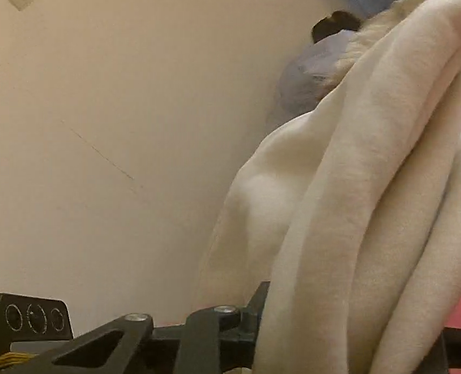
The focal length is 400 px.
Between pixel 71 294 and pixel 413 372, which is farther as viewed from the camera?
pixel 71 294

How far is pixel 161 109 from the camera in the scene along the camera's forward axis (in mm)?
1287

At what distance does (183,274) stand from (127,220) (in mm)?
239

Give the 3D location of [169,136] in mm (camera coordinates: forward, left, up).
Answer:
(1283, 200, 160)

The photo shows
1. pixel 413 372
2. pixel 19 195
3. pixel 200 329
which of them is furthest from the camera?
pixel 19 195

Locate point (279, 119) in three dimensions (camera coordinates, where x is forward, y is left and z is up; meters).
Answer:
(1.453, -0.174, 0.246)

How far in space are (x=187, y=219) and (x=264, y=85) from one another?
572 millimetres

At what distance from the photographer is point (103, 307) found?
1107 mm

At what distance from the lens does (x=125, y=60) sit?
4.118 feet

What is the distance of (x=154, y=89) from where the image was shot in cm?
128.6

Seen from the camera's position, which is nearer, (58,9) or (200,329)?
(200,329)

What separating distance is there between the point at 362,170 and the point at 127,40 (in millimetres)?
1337

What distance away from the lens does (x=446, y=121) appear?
0.083 m

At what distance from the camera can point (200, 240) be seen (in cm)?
126.7

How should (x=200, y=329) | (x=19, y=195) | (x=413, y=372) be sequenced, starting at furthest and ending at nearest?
(x=19, y=195)
(x=200, y=329)
(x=413, y=372)

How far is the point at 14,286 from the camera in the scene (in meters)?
1.009

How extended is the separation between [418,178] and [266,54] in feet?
4.890

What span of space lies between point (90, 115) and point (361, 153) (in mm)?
1220

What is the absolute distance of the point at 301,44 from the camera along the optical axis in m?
1.552

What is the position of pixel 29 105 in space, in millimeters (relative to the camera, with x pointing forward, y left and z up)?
(1105, 620, 249)

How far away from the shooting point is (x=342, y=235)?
7.8 centimetres

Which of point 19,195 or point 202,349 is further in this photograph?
point 19,195

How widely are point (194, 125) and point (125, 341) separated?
4.166ft
